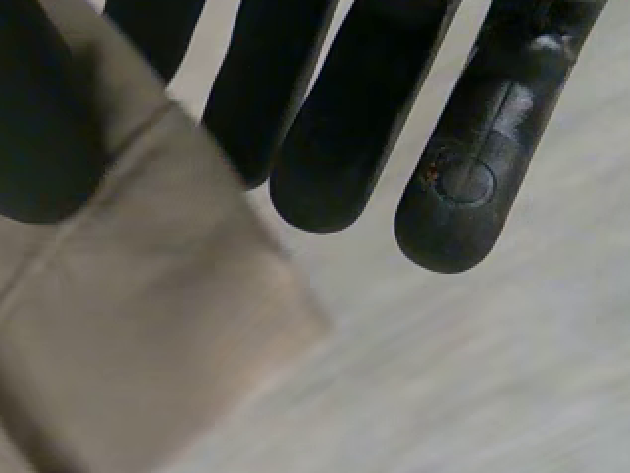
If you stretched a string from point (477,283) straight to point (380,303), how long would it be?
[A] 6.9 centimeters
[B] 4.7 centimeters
[A]
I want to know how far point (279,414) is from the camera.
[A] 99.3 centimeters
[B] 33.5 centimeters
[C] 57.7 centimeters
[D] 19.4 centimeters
[C]
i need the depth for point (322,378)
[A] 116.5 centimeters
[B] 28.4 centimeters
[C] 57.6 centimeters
[C]
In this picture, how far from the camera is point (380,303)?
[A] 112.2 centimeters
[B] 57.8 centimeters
[B]
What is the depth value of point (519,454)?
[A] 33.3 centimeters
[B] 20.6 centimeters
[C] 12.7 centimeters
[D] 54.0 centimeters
[D]
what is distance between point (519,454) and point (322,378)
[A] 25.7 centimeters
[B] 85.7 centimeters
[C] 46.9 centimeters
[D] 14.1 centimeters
[D]
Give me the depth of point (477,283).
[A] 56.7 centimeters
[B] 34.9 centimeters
[A]
